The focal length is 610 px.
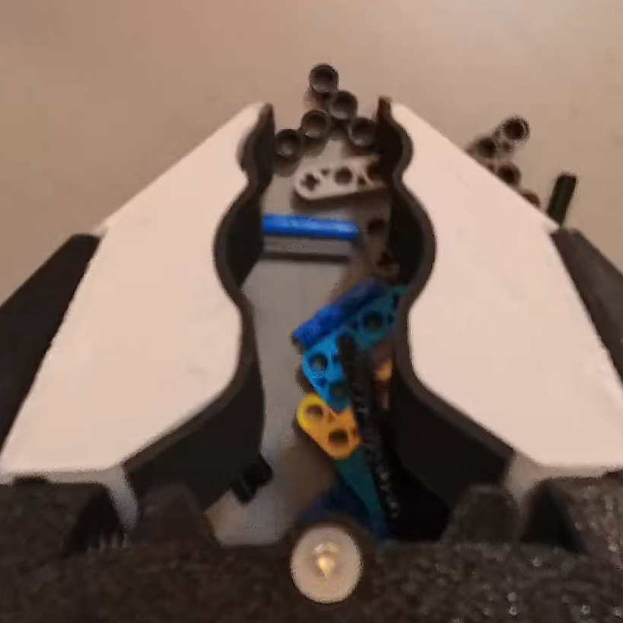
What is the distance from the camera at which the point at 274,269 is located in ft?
0.509

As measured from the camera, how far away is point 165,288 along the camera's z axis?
0.086 metres

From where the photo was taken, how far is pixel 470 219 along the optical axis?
0.309 feet

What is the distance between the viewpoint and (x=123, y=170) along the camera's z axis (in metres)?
0.154

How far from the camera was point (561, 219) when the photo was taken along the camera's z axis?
145 millimetres
